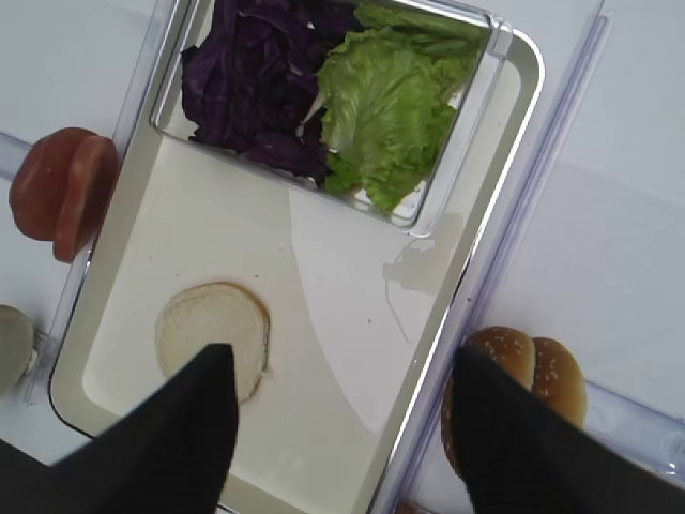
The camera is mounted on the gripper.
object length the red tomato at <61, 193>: 86 mm
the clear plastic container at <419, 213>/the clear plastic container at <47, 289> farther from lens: The clear plastic container at <47, 289>
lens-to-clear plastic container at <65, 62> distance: 415 mm
